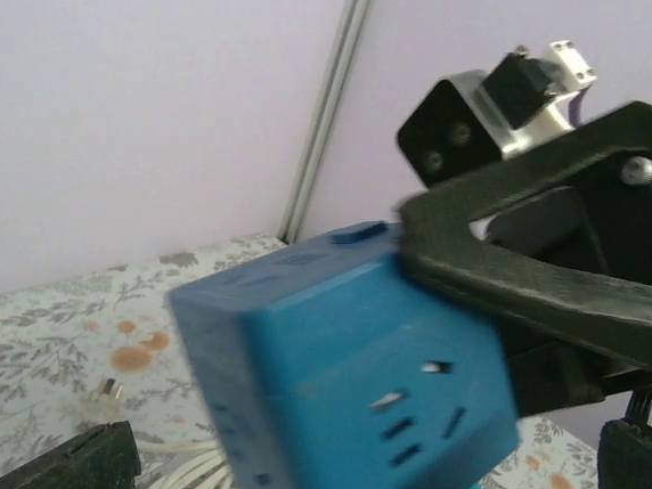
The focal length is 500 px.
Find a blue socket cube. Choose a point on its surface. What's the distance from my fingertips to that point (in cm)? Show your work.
Where the fingertips would meet: at (363, 449), depth ≈ 9.5 cm
Blue socket cube: at (348, 398), depth ≈ 9.1 cm
Forward = object depth - fingertip depth = 9.1 - 9.5 = -0.4 cm
Right of the fingertips ≈ -0.3 cm
Down from the fingertips ≈ -1.1 cm
Straight-line distance = √(forward² + right² + down²) = √((-0.4)² + (-0.3)² + (-1.1)²) = 1.2 cm
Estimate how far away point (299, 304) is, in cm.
8.5
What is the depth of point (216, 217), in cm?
75.6
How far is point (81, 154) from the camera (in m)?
0.531
